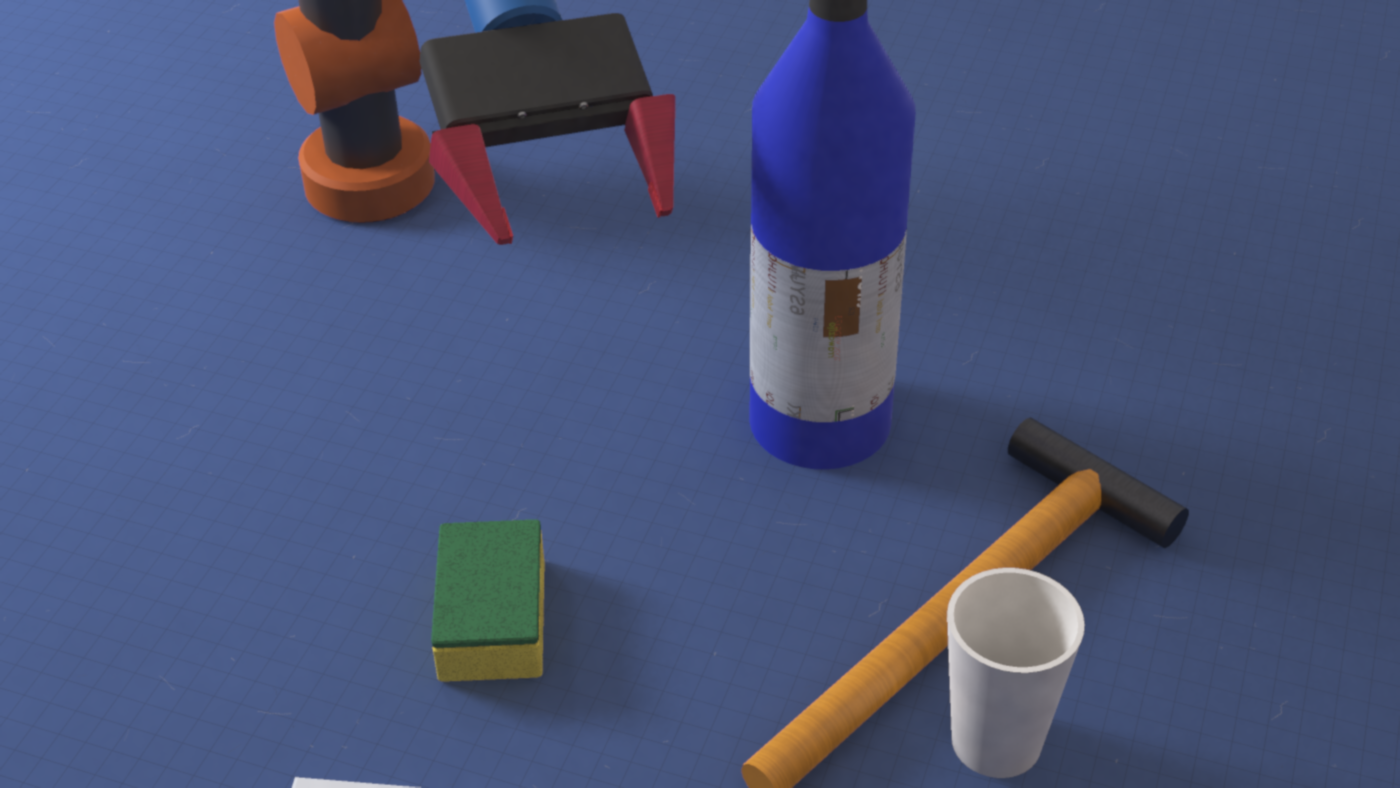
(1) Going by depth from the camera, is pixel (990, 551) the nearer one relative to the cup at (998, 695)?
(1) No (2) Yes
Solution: 1
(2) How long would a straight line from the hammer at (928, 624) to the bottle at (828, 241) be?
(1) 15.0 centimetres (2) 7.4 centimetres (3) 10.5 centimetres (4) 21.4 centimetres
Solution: 4
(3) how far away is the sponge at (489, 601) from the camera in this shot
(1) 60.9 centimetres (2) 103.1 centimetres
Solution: 2
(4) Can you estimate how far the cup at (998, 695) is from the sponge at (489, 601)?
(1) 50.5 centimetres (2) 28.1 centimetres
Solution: 2
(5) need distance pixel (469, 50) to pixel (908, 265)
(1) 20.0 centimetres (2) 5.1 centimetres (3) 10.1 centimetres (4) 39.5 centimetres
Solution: 4
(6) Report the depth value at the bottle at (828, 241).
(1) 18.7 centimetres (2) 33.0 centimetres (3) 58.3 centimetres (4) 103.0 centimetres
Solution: 4
